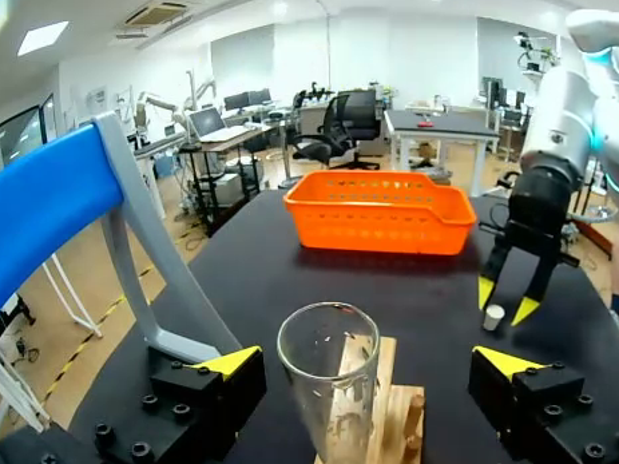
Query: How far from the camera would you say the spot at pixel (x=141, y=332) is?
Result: 13.4 in
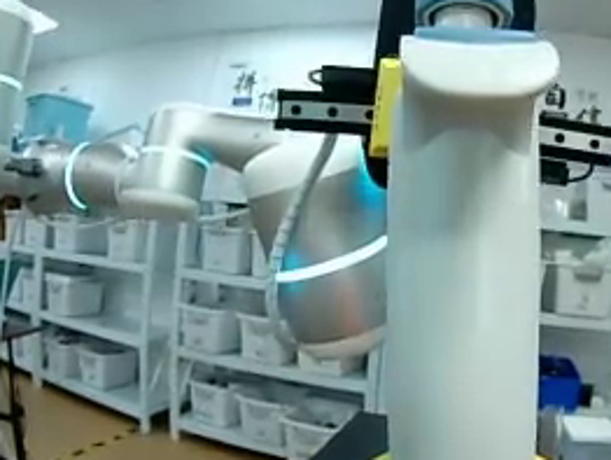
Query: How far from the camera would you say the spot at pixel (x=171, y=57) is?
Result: 141.2 in
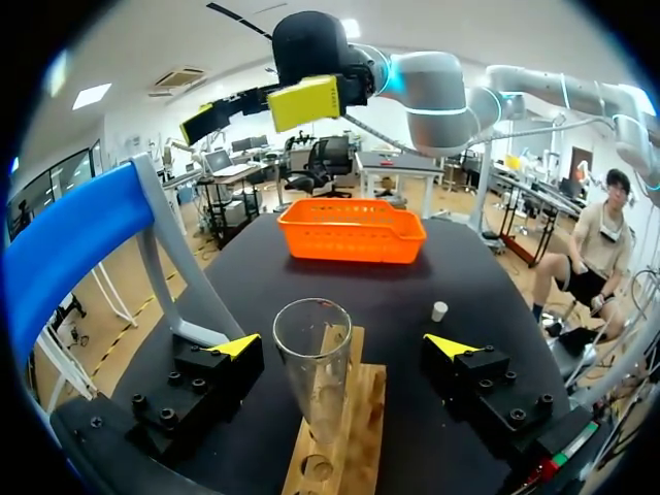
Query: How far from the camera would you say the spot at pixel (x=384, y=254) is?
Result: 16.8 in
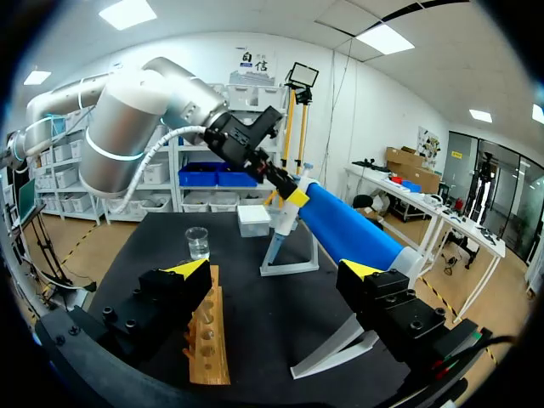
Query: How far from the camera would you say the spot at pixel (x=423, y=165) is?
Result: 125.3 in
